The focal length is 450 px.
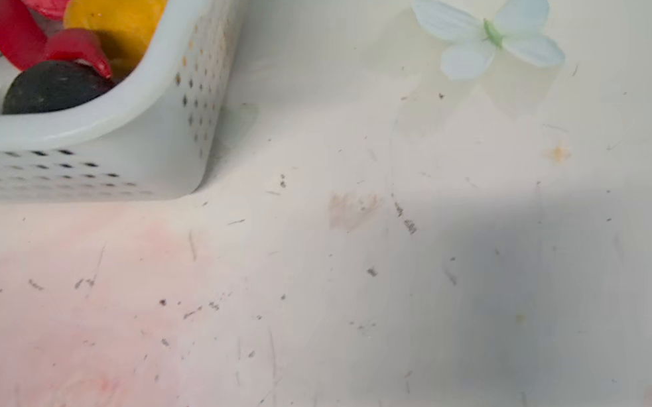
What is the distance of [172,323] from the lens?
0.257 m

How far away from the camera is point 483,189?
25.3 centimetres

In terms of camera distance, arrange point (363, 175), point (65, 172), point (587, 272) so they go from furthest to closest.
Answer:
point (363, 175), point (65, 172), point (587, 272)

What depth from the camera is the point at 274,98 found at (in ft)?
1.040

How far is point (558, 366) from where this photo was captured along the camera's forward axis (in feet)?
0.657

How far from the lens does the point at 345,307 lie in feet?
0.786

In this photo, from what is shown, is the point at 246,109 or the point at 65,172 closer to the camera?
the point at 65,172

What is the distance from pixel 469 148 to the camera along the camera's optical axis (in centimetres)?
26.8

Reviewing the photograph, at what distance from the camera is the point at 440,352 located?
21.7cm

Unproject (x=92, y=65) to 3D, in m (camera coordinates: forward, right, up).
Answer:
(0.264, -0.112, 0.066)

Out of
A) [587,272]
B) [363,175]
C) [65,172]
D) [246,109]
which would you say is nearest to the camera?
[587,272]

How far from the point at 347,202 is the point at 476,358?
0.110 meters

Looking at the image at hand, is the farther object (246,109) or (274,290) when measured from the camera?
(246,109)

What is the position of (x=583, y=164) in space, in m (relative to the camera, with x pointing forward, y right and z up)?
(0.246, 0.158, 0.022)

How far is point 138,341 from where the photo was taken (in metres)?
0.257

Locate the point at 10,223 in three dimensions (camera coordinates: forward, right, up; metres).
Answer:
(0.310, -0.170, -0.010)

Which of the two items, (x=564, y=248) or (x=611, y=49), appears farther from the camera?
(x=611, y=49)

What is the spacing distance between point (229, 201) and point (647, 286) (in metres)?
0.239

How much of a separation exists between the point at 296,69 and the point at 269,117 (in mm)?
42

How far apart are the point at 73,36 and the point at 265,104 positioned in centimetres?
10.1

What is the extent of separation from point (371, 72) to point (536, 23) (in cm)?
13.0

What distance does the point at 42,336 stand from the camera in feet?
0.886

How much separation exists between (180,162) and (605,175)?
23.9 centimetres
